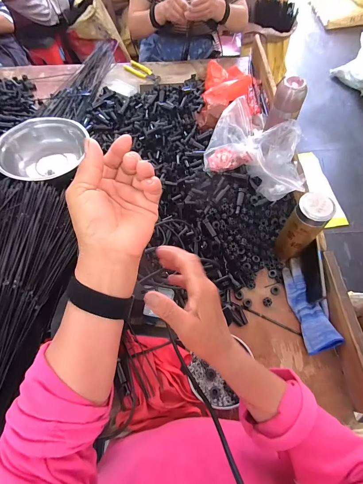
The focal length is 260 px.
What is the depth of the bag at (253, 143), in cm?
64.5
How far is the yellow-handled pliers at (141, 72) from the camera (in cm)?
97.8
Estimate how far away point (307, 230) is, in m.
0.51
